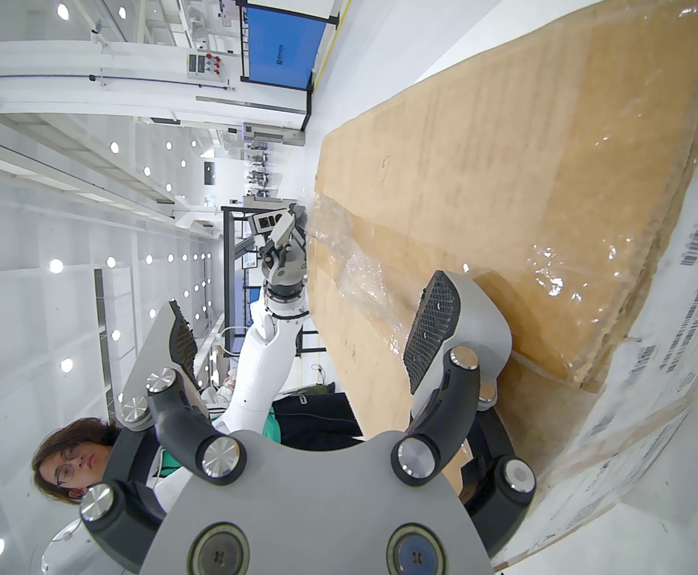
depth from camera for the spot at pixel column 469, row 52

0.9 ft

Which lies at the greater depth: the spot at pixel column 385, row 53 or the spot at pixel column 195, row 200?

The spot at pixel column 195, row 200

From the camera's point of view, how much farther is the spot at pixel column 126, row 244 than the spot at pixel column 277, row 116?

2.2 ft

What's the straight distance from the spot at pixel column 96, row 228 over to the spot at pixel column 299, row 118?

12.4 ft

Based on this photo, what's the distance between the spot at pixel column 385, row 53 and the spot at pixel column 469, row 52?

6.9 ft

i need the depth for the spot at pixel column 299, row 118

13.9 ft

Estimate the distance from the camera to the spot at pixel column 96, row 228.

13.6 ft

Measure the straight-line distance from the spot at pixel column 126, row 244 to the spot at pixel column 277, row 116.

12.1 ft

